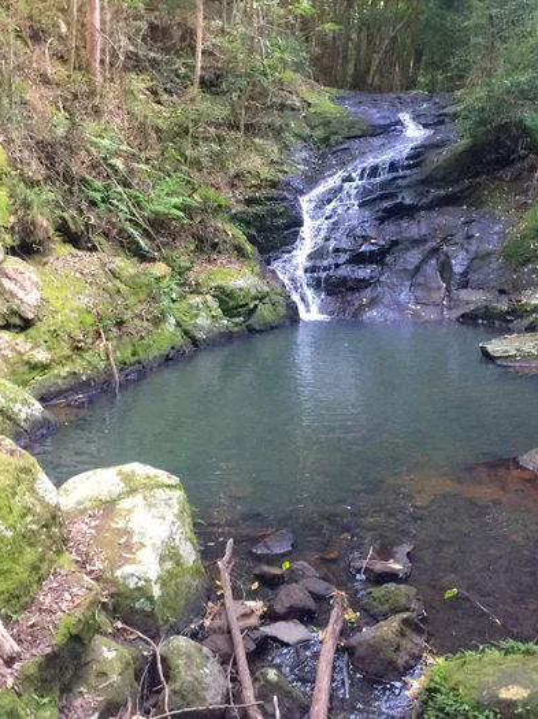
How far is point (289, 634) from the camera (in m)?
4.699
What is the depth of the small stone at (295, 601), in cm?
497.7
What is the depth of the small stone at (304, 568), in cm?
558.8
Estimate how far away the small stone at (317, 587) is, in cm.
531.6
